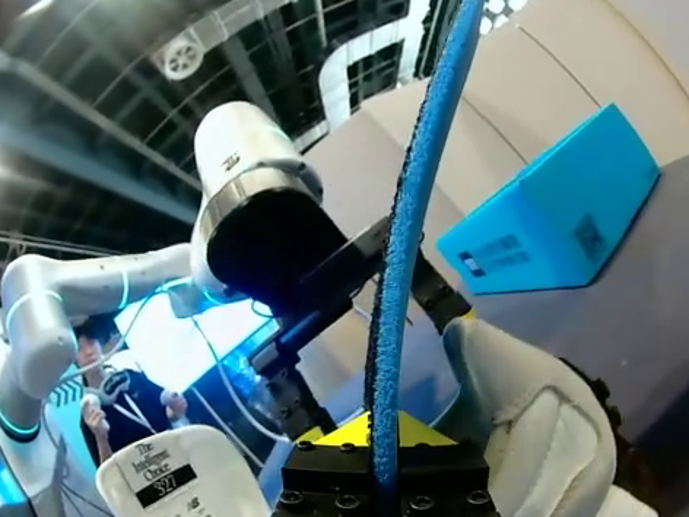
* **the spot at (556, 200) camera depth:** 27.2 centimetres
* **the spot at (409, 184) depth:** 7.1 centimetres
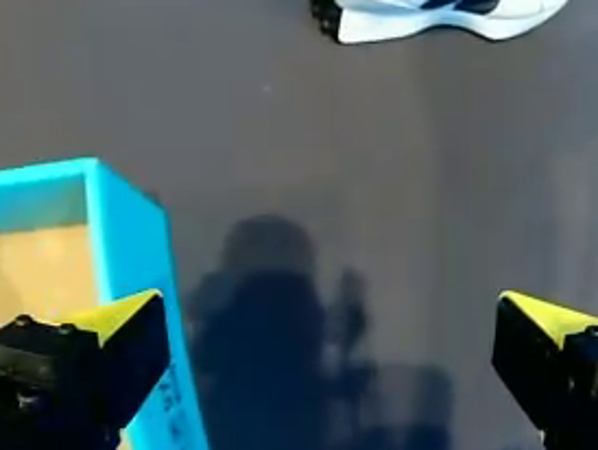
* **the spot at (18, 92) camera depth:** 37.4 centimetres
* **the spot at (428, 223) depth:** 37.4 centimetres
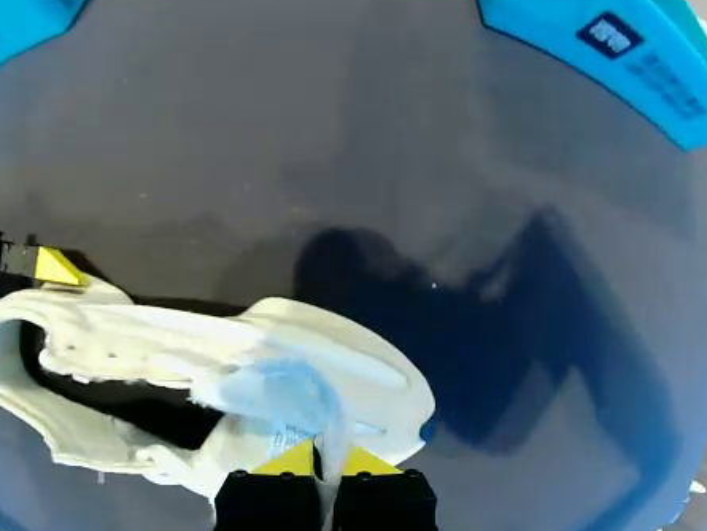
* **the spot at (61, 318) camera depth:** 14.6 centimetres
* **the spot at (390, 194) depth:** 21.7 centimetres
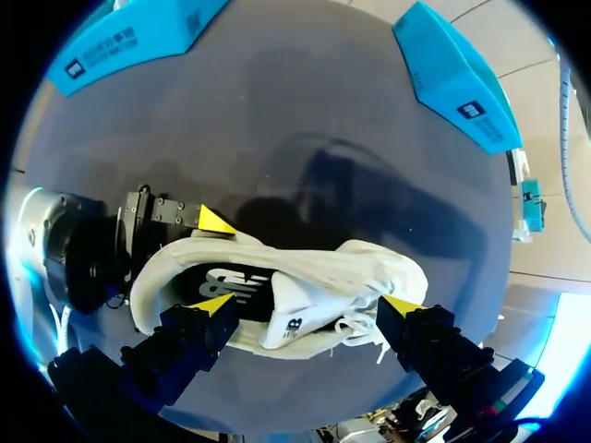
* **the spot at (331, 68) camera depth:** 22.0 centimetres
* **the spot at (224, 247) depth:** 11.6 centimetres
